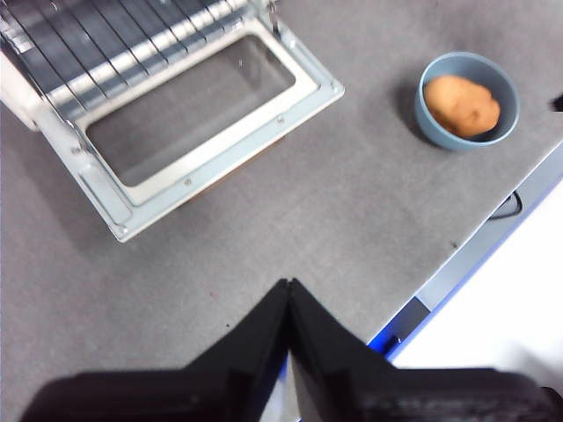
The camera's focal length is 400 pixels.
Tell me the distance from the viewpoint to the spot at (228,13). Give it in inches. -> Roughly 18.7 inches.
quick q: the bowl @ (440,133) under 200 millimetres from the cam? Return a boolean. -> false
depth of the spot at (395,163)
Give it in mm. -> The spot at (395,163) sits about 488 millimetres away.
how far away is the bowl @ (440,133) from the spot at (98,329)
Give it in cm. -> That's roughly 41.5 centimetres.
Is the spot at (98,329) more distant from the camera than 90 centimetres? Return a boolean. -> false
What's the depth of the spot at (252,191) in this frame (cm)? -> About 45.7 centimetres from the camera.
